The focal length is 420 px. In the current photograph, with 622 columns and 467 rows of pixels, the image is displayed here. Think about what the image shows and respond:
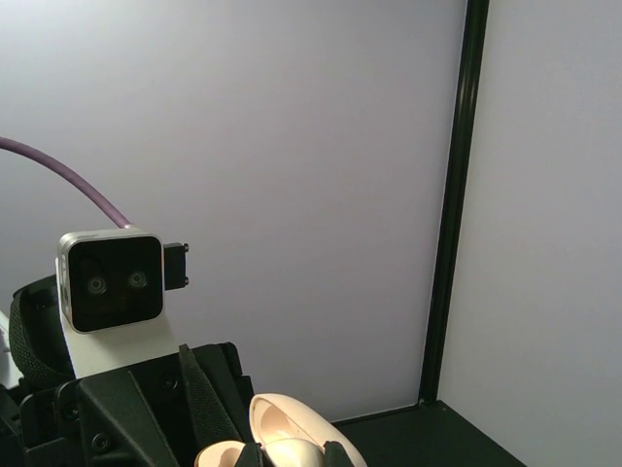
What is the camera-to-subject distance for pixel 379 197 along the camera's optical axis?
32.93 inches

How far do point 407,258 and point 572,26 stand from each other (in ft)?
1.563

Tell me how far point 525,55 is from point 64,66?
751 millimetres

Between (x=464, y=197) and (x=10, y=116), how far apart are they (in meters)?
0.813

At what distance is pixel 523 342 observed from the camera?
2.489 ft

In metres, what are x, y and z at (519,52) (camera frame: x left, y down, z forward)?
(-0.366, -0.319, 0.761)

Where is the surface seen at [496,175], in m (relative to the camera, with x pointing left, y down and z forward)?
(-0.345, -0.108, 0.809)

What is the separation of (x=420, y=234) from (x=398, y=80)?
1.020ft

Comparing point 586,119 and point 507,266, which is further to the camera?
point 507,266

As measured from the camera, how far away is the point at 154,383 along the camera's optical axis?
16.2 cm

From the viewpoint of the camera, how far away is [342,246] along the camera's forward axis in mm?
820

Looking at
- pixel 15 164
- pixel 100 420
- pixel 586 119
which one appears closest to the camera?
pixel 100 420

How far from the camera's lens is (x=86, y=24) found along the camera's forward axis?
0.592 meters

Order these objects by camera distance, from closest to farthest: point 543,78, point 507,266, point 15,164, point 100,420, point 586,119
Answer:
point 100,420 < point 15,164 < point 586,119 < point 543,78 < point 507,266

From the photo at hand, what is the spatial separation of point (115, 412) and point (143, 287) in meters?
0.065

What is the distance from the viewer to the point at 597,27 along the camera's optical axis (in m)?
0.641

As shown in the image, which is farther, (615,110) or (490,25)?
(490,25)

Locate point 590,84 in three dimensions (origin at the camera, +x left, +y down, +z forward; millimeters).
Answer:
(-415, -223, 650)

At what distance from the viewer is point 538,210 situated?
0.729 metres

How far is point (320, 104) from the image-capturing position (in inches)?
29.74

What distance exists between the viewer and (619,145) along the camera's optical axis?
0.614 metres

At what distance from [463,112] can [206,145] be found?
1.691 ft
